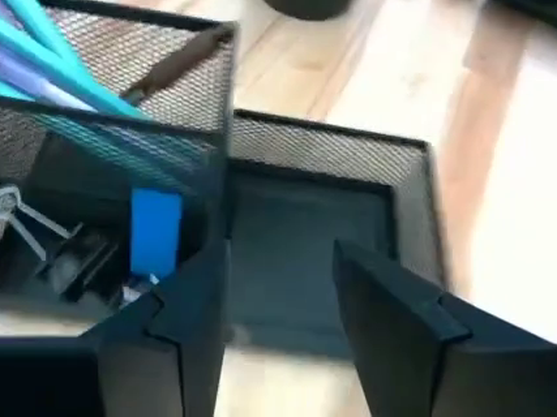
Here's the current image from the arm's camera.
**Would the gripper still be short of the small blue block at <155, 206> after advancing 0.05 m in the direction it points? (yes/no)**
yes

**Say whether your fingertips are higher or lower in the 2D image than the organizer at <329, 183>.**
The fingertips are lower in the 2D image.

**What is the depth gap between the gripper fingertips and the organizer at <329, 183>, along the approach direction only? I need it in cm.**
The organizer at <329, 183>: 13.3 cm.

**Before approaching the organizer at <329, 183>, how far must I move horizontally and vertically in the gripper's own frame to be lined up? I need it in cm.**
You'd move 3.7 cm to the right and 2.6 cm down.

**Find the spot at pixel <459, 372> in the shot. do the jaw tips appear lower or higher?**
The jaw tips are higher in the shot.

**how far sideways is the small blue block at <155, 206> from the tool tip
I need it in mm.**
Just about 49 mm to the left.

